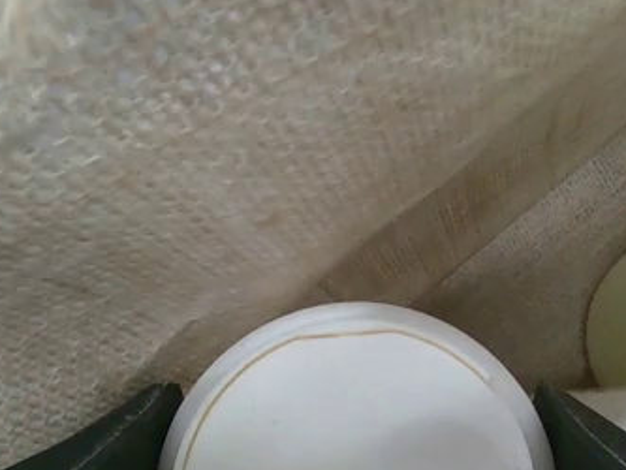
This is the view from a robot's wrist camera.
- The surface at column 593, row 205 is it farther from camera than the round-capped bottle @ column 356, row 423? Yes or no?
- Yes
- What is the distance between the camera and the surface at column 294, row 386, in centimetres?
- It's 10.4cm away.
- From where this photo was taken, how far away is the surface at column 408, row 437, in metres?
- Somewhere near 0.101m.
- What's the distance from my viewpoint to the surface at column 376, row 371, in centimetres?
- Roughly 10.5cm.
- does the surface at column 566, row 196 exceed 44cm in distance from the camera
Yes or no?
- No
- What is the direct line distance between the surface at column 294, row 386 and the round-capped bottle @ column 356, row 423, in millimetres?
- Close to 10mm.
